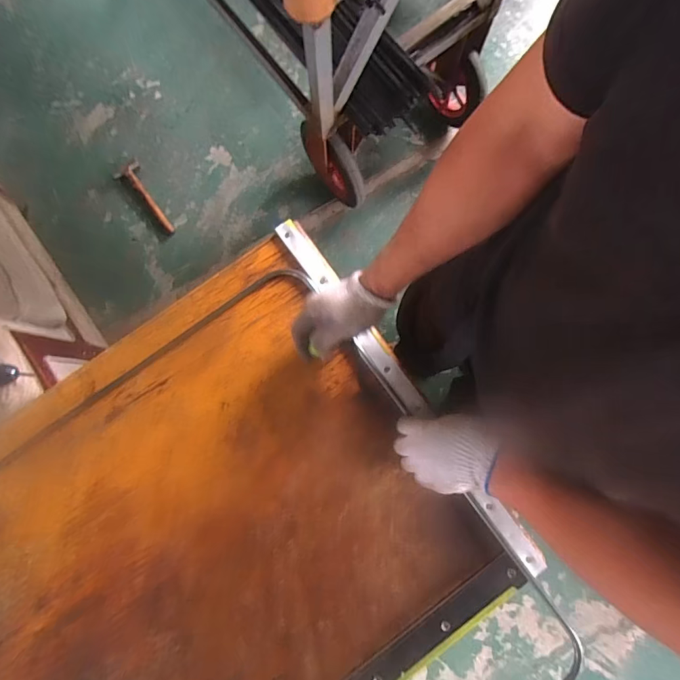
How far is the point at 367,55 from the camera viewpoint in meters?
0.95

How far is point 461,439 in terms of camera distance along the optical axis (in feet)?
1.67

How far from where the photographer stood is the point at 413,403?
622 mm

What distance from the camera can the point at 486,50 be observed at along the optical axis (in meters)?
1.55

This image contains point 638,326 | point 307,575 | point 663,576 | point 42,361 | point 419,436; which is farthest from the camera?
point 42,361

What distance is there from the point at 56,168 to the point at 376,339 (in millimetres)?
1515

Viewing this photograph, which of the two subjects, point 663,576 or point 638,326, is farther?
point 663,576

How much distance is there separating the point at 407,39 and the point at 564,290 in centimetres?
110.1

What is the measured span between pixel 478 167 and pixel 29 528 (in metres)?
0.77

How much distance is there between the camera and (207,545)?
0.60 m

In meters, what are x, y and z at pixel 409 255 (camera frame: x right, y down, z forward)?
(0.078, -0.094, 0.456)

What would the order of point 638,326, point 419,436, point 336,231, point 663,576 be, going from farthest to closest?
1. point 336,231
2. point 419,436
3. point 663,576
4. point 638,326

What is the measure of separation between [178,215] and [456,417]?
1.33 metres

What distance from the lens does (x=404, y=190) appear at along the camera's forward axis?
1484 millimetres

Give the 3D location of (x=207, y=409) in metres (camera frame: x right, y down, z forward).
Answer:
(-0.204, 0.106, 0.626)

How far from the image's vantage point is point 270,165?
5.093 feet

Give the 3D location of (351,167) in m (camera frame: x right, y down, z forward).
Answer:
(0.035, -0.522, 1.233)

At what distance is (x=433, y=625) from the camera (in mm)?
579

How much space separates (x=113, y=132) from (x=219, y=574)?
64.86 inches

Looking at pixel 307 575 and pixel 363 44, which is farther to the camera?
pixel 363 44

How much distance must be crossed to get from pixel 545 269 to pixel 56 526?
0.73 metres

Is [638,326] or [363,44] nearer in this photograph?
[638,326]

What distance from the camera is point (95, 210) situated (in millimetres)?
1531
